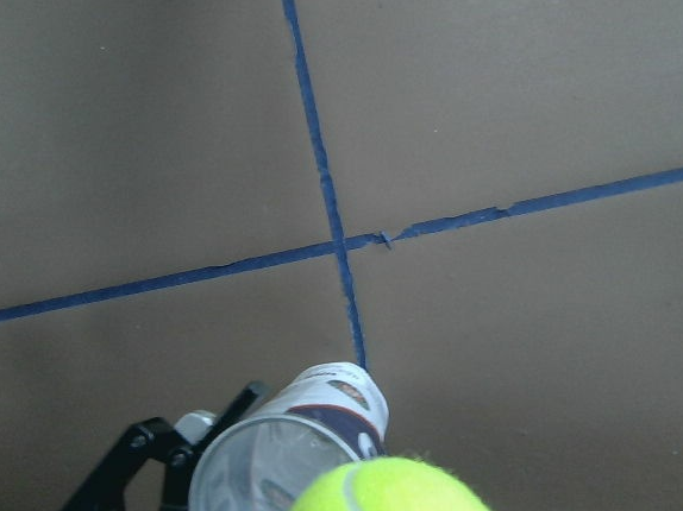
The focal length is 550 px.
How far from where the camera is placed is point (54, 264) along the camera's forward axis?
466 millimetres

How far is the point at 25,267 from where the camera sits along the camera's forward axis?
46.9 centimetres

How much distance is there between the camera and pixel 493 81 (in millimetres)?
426

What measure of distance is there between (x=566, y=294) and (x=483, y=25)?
218 millimetres

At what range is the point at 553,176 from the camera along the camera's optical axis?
0.417m

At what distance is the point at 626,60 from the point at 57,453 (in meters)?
0.550

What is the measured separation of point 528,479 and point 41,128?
489 mm

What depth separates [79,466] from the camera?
45.3 centimetres

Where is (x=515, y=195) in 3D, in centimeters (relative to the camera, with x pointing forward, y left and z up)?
(41.9, -13.3, 4.6)

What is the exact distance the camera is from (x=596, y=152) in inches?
16.28

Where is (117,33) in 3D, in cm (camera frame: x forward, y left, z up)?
(47.1, 19.4, 19.2)

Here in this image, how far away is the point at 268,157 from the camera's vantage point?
0.447 meters

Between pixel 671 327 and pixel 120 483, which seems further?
pixel 671 327

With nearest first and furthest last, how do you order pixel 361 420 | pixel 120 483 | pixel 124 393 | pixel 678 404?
pixel 120 483
pixel 361 420
pixel 678 404
pixel 124 393

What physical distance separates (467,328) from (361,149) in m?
0.162

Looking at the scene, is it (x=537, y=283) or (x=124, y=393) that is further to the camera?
(x=124, y=393)

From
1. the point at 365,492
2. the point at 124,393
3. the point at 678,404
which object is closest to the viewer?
the point at 365,492

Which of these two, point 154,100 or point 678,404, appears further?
point 154,100

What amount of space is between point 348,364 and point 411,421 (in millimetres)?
67

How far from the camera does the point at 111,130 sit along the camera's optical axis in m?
0.466

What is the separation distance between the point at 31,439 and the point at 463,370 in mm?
359

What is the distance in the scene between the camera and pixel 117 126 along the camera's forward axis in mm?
466

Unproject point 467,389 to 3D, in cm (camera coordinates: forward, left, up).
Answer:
(41.6, -9.4, -10.1)
